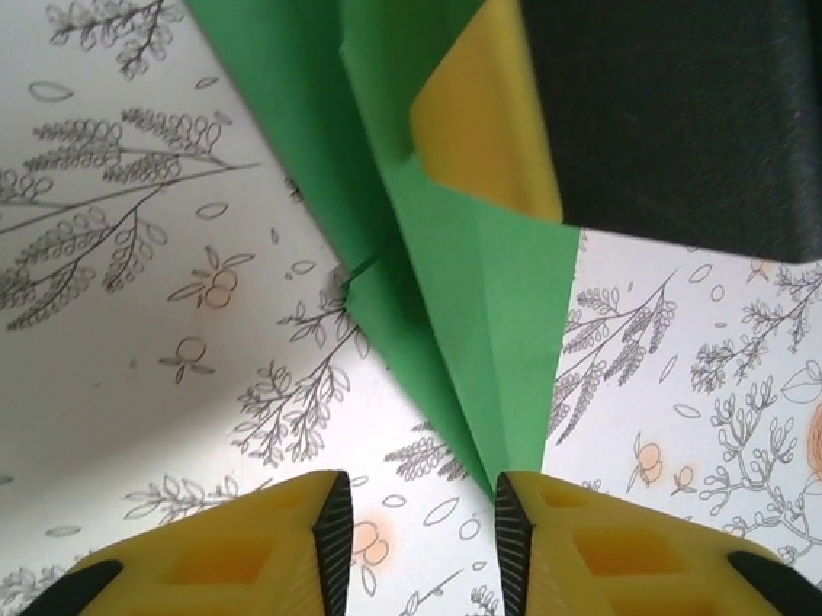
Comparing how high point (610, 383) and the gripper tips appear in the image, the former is higher.
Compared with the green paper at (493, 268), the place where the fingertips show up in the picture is lower.
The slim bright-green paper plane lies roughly 10.1 centimetres from the fingertips.
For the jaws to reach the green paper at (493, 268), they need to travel 1.8 centimetres right, 1.5 centimetres up and 6.1 centimetres forward.
